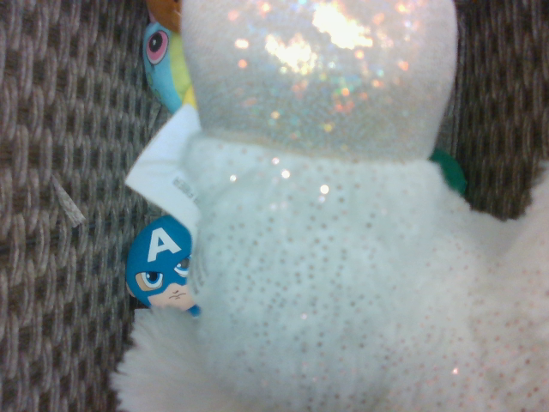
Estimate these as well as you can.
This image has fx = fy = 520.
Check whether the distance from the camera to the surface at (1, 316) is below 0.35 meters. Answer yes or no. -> yes
